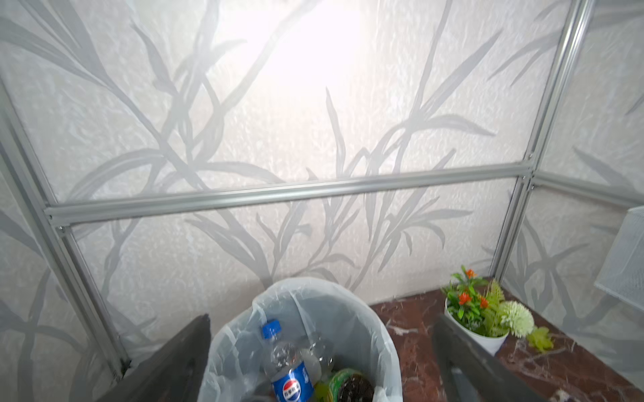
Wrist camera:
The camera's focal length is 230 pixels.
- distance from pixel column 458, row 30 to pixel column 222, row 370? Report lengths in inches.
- 30.2 in
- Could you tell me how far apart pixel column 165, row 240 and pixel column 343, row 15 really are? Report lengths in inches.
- 23.4 in
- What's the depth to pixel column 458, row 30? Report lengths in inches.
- 20.6 in
